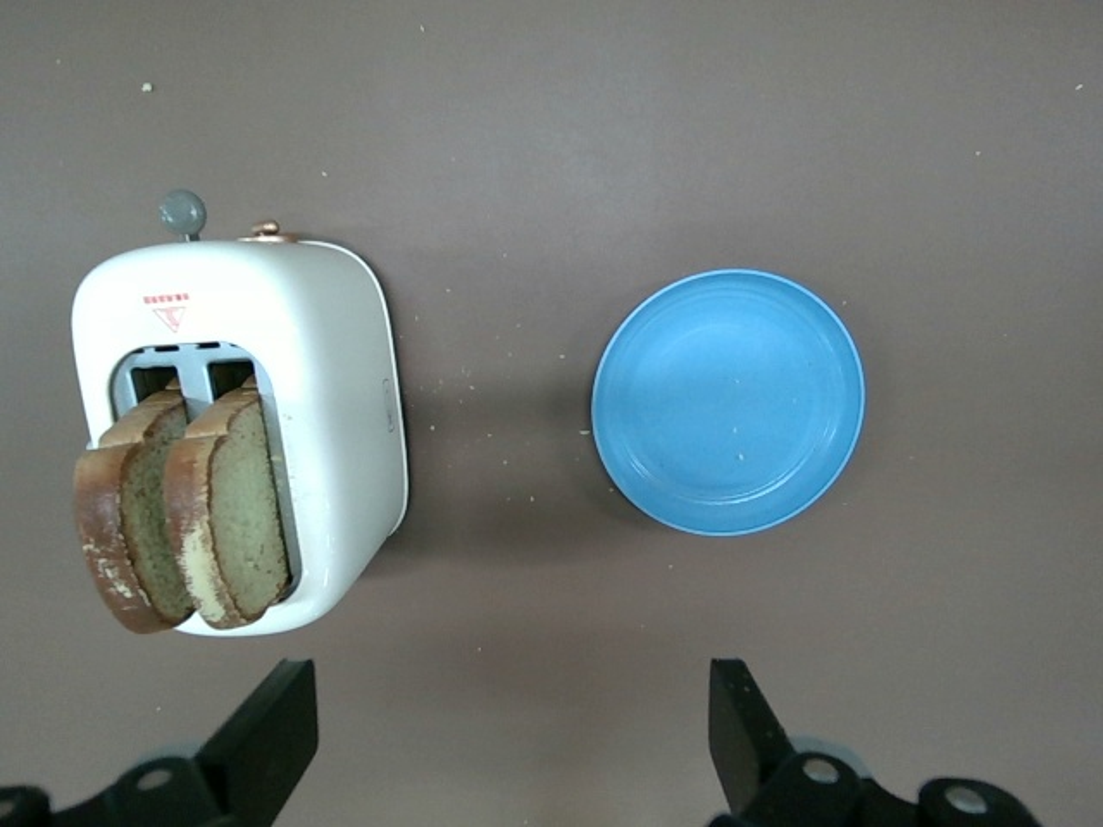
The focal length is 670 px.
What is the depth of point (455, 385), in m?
0.506
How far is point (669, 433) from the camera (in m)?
0.506
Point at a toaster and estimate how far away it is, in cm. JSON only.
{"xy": [269, 305], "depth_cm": 33.6}
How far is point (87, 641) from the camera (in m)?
0.562
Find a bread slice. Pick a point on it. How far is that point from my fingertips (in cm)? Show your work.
Where the fingertips would meet: pixel (515, 673), depth ~ 16.4 cm
Bread slice: pixel (116, 478), depth ~ 29.2 cm
Ahead = object depth - fingertip depth = 29.2 - 16.4 = 12.8 cm
Right of the fingertips ~ -18.4 cm
Down from the fingertips ~ -3.7 cm
Distance = sqrt(ahead**2 + right**2 + down**2) = sqrt(12.8**2 + (-18.4)**2 + (-3.7)**2) = 22.7 cm
